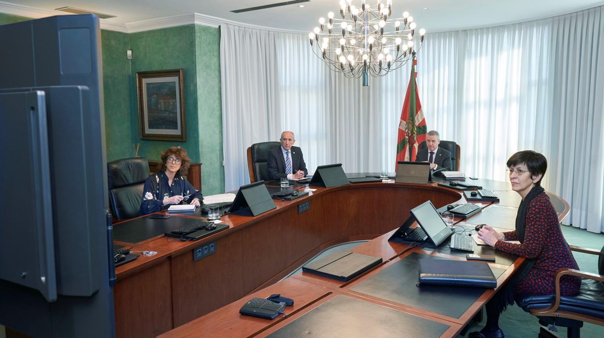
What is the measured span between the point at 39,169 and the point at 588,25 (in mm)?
6212

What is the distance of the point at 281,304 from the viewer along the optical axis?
6.22 ft

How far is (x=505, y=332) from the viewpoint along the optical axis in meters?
3.07

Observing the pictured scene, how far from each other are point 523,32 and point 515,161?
440 cm

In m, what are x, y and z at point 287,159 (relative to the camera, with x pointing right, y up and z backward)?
(-0.18, 0.12, -5.49)

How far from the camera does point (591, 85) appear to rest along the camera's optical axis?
5453mm

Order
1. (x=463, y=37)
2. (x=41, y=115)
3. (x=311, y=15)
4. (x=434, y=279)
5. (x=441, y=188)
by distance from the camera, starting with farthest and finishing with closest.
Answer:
(x=463, y=37)
(x=311, y=15)
(x=441, y=188)
(x=434, y=279)
(x=41, y=115)

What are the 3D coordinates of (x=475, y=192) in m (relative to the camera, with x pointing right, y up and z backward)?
(1.63, -0.23, -4.21)

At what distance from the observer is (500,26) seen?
6.39 meters

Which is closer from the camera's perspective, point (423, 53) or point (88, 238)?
point (88, 238)

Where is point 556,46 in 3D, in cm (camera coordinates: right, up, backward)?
(332, 159, -584)

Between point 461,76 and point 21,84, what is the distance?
6.31 m

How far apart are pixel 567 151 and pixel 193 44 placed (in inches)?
197

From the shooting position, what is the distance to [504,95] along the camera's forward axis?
21.1 feet

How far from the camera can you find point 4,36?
1.58 meters

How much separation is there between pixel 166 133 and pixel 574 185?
5.46m

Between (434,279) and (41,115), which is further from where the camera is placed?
(434,279)

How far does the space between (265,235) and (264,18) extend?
3.41m

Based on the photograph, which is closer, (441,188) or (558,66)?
(441,188)

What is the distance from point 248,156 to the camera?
17.6 feet

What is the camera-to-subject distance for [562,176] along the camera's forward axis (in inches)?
231

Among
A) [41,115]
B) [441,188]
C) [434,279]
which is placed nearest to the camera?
[41,115]

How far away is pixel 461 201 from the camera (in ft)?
13.1
